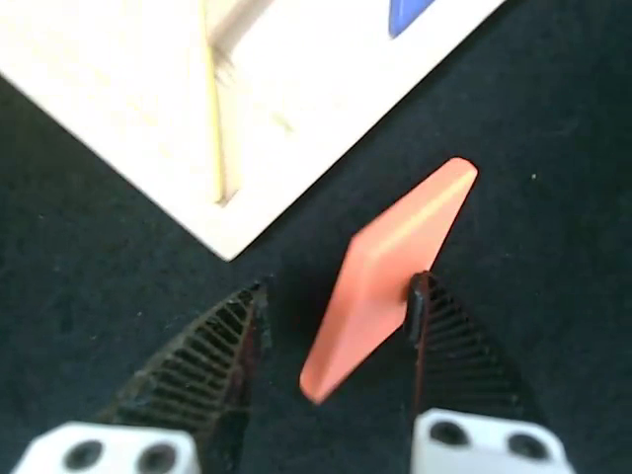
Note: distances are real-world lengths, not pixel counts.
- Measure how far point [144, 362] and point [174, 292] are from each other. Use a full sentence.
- The actual distance between point [144, 362] and point [174, 292] is close to 26 mm.
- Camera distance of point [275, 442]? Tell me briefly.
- Measured from the camera, point [275, 442] is 149 mm away.
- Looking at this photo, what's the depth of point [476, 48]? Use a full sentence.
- From the viewpoint of this photo, point [476, 48] is 102 mm away.
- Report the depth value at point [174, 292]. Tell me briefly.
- In camera coordinates, point [174, 292] has a depth of 125 mm.
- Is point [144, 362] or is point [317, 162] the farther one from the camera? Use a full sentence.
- Between point [144, 362] and point [317, 162], the more distant from the lens is point [144, 362].
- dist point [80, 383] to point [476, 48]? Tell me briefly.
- Between point [80, 383] and point [476, 48], the distance is 143 mm.
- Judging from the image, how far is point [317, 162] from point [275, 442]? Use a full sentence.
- The actual distance between point [317, 162] and point [275, 442] is close to 98 mm.
